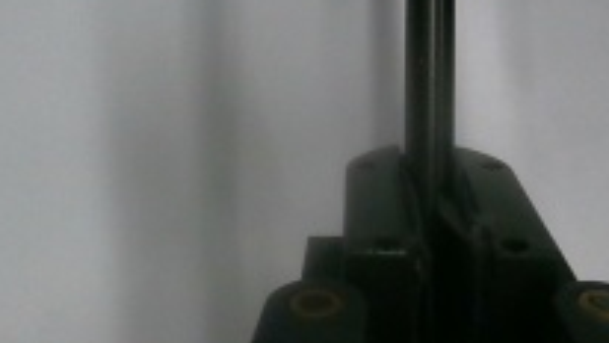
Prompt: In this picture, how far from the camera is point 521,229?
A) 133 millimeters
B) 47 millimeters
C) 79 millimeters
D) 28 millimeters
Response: C

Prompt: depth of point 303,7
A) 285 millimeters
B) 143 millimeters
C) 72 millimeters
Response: B

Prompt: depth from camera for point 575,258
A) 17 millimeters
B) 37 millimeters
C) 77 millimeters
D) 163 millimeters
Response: D

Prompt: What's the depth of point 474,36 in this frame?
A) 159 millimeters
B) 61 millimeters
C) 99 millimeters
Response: A

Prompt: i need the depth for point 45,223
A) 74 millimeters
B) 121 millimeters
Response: B

